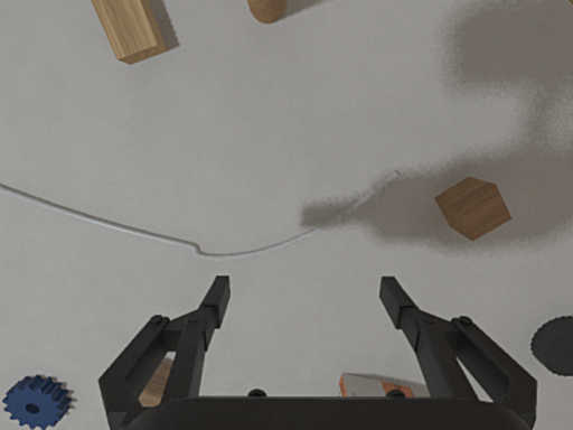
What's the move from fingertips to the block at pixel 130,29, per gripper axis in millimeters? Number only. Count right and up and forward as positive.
[-106, 136, 71]

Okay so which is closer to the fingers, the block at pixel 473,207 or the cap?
block

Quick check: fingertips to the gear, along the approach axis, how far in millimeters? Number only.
71

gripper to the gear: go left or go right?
left

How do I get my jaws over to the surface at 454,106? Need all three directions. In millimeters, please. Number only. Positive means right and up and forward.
[112, 93, 90]

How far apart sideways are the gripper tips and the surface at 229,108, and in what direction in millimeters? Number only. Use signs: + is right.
-50

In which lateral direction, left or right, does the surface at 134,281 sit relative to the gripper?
left

